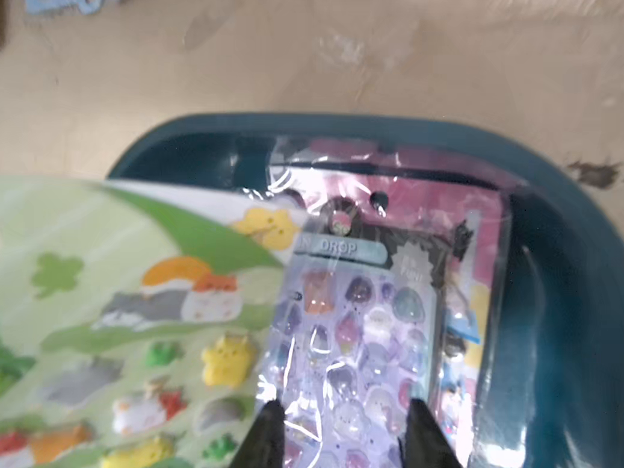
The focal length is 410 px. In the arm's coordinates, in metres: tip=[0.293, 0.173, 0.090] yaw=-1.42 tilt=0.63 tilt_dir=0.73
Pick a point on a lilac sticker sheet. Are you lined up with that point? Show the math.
Lilac sticker sheet: pixel (354, 343)
Where the gripper would land, going straight down: (412, 350)
Gap right in the image ≈ -0.023 m
Gap up in the image ≈ 0.000 m
Image right, in the arm's axes = (cos(yaw), sin(yaw)) = (cos(-1.42), sin(-1.42)) = (0.150, -0.989)
Image up, in the arm's axes = (-sin(yaw), cos(yaw)) = (0.989, 0.150)
Move = gap right × image right + gap up × image up = -0.023 × (0.150, -0.989) + 0.000 × (0.989, 0.150) = (-0.003, 0.023) m
Target = tip + move = (0.293, 0.173) + (-0.003, 0.023) = (0.290, 0.196) m
Length of the move = √((-0.003)² + 0.023²) = 0.023 m
Lined up (within 0.02 m)? 0.023 ≥ 0.02, so no
